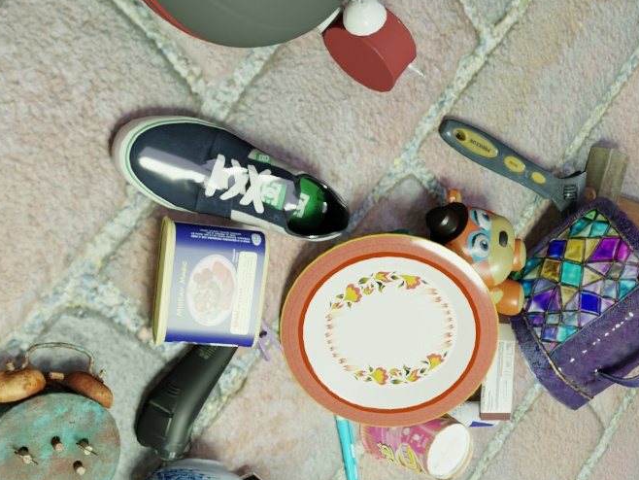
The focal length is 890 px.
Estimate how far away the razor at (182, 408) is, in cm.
87.1
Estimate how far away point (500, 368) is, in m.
1.125
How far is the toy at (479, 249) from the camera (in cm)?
102.3
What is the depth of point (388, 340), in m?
0.932
